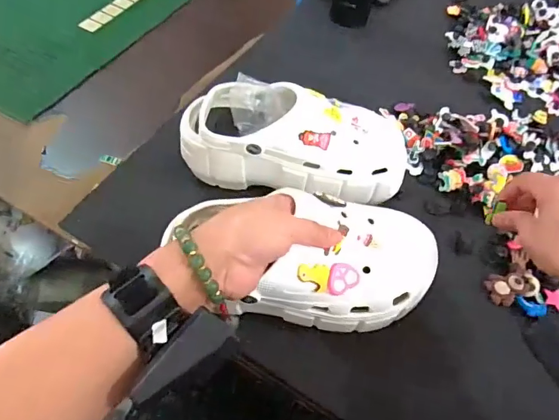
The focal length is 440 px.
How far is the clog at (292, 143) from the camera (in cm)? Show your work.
Endpoints: (179, 128), (406, 151)
Actual span ≈ 25.3 cm
Span in pixels = √((406 − 179)² + (151 − 128)²) = 228 px
Depth = focal length × actual span ÷ span in pixels = 440 × 25.3 ÷ 228 = 48.8 cm
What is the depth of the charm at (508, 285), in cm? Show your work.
Endpoints: (488, 296), (532, 275)
Actual span ≈ 5.0 cm
Span in pixels = √((532 − 488)² + (296 − 275)²) = 49 px
Depth = focal length × actual span ÷ span in pixels = 440 × 5.0 ÷ 49 = 44.9 cm
